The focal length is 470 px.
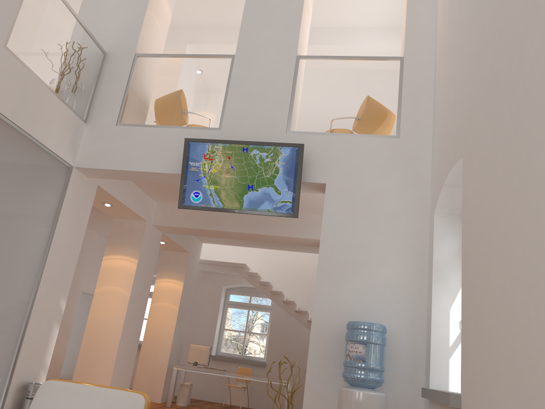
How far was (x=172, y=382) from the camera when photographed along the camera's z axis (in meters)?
8.82

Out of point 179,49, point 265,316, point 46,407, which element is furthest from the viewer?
point 265,316

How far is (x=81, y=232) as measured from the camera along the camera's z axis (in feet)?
20.2

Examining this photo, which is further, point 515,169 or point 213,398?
point 213,398

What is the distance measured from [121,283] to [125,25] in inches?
156

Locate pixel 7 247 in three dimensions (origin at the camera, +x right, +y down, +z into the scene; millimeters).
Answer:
(-2763, 446, 4915)

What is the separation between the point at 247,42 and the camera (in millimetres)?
6105

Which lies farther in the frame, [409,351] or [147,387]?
[147,387]

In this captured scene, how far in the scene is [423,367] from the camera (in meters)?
4.50

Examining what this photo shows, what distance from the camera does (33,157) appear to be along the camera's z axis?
17.1 feet

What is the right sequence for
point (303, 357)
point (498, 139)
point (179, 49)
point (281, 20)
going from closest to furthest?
point (498, 139) → point (281, 20) → point (179, 49) → point (303, 357)

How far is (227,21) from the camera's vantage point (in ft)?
29.4

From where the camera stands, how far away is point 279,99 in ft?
18.8

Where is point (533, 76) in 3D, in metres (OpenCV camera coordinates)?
(1.12, -0.55, 2.04)

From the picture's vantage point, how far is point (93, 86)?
621 cm

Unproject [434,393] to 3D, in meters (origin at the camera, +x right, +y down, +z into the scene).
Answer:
(1.20, 1.40, 3.49)

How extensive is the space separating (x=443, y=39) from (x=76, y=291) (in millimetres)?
9218

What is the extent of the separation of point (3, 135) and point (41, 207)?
0.97m

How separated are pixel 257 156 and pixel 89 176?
7.80 feet

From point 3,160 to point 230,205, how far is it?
2350 mm

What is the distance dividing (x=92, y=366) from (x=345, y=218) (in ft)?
15.7

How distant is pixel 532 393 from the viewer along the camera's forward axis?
1774 mm

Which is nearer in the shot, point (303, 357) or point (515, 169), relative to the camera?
point (515, 169)
